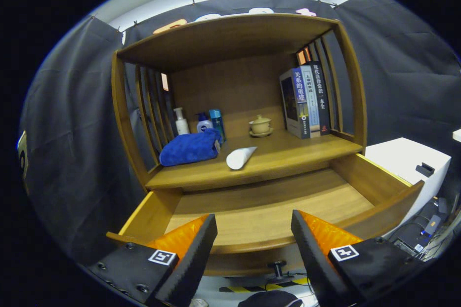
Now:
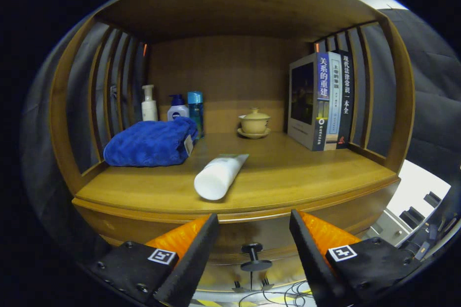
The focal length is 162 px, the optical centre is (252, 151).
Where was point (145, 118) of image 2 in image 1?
[180, 133]
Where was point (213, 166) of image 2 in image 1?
[233, 154]
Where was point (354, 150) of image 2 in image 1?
[335, 134]
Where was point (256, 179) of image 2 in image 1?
[263, 158]
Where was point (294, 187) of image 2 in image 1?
[283, 159]
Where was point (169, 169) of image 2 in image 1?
[208, 161]
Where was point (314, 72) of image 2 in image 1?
[293, 84]
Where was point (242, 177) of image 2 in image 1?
[254, 158]
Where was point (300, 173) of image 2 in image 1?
[288, 153]
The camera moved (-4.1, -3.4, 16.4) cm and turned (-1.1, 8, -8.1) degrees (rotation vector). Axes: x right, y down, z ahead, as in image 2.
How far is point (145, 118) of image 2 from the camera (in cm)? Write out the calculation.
Match in image 1: (180, 133)
Lens distortion: too large to triangulate
Estimated depth ≈ 38.4 cm
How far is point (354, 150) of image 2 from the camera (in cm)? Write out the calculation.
Match in image 1: (335, 134)
Lens distortion: too large to triangulate
Estimated depth ≈ 33.2 cm
